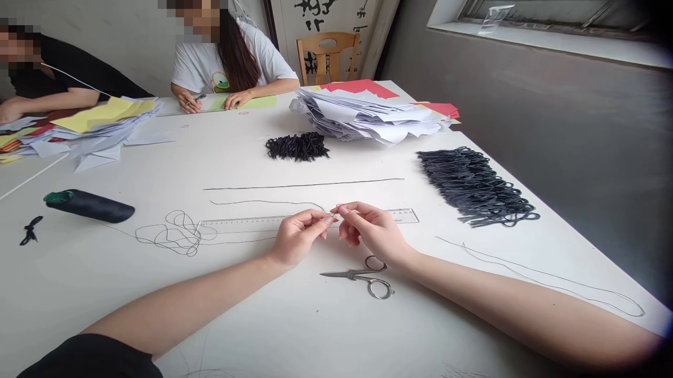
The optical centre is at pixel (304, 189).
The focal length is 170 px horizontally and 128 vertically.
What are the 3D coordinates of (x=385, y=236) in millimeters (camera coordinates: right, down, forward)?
(102, 78, 209)

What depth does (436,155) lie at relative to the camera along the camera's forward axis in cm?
39.6

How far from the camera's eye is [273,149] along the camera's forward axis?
46.5 cm

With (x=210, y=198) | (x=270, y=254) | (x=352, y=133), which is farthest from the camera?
(x=352, y=133)

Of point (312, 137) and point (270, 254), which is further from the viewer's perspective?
point (312, 137)

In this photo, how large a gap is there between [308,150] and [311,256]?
31.9cm

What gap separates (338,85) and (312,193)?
810mm

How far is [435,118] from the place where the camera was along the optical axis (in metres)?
0.481

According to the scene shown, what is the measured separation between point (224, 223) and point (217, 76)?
95.7cm

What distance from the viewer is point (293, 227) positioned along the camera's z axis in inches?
9.61

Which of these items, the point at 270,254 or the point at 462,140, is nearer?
the point at 270,254

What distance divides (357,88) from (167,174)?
0.852 meters

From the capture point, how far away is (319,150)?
1.407 feet

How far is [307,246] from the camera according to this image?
224 mm

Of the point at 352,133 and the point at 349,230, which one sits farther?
the point at 352,133

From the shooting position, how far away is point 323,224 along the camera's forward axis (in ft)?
0.792

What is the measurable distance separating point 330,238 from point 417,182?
0.254 metres

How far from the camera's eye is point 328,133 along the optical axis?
481mm

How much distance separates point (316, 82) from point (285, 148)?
1256 millimetres

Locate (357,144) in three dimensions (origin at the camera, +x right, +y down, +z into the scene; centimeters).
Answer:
(14.4, -16.4, 45.6)

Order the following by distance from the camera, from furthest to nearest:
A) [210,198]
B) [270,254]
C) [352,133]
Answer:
[352,133] → [210,198] → [270,254]

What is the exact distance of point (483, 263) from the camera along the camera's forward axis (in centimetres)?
25.2

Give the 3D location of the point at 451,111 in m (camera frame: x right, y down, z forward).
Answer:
(0.502, -0.355, 0.569)
